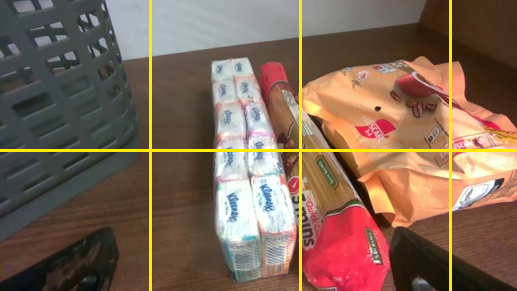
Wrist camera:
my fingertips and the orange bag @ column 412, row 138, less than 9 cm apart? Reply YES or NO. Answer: NO
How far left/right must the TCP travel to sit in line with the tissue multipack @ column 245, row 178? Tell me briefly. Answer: Close to 0.9 cm to the left.
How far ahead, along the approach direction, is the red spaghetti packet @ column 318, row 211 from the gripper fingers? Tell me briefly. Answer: 10.5 cm.
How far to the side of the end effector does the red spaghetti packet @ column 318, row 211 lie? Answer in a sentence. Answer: My estimate is 5.2 cm to the right.
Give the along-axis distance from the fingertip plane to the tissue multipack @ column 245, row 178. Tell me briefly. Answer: Roughly 10.9 cm.
